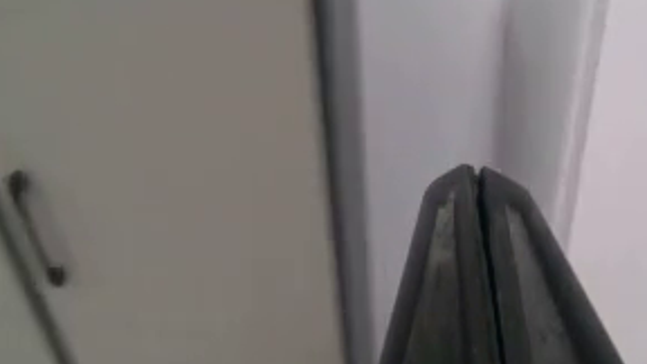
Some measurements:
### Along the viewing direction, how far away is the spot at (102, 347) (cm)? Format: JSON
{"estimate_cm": 63.3}

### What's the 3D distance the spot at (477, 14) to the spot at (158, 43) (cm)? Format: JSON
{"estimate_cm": 36.8}

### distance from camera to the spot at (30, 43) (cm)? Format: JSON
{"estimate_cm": 47.4}

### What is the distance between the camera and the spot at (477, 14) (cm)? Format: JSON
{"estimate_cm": 72.4}

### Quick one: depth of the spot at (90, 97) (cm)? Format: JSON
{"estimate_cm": 49.1}

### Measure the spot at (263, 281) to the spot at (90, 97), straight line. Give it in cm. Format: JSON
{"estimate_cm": 18.1}

